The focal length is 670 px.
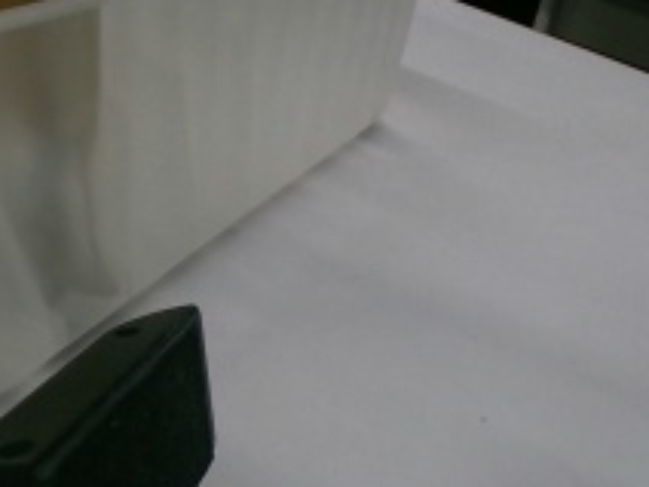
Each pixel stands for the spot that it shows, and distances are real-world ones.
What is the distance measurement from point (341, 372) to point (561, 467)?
0.219 feet

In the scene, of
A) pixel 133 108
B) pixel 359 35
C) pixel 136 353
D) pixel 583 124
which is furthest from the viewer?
pixel 583 124

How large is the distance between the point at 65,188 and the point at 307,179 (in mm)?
116

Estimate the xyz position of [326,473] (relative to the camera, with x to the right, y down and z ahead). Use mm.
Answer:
(1, 57, 164)

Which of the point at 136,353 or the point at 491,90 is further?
the point at 491,90

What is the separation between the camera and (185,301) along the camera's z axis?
20.5cm

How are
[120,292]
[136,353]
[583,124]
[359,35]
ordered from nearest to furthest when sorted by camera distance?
1. [136,353]
2. [120,292]
3. [359,35]
4. [583,124]

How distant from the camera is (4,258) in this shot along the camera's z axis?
15.2 centimetres

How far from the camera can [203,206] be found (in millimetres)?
206

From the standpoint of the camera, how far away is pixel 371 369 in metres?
0.191

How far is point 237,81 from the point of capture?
19.0 cm

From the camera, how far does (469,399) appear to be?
0.185 meters

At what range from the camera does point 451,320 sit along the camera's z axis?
0.686ft

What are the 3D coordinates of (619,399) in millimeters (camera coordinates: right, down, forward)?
(90, 48, 189)

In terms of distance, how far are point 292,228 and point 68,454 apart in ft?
0.566

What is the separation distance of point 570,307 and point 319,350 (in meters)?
0.091

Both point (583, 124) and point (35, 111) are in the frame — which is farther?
point (583, 124)

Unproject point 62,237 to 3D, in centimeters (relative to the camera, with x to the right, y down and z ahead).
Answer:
(-5.8, -0.1, 16.3)

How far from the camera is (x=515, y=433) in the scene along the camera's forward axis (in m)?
0.177

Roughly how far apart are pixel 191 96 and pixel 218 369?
7.2 centimetres

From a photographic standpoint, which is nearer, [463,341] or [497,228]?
[463,341]

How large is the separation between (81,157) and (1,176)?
1.9 cm

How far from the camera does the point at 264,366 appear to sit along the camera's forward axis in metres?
0.189
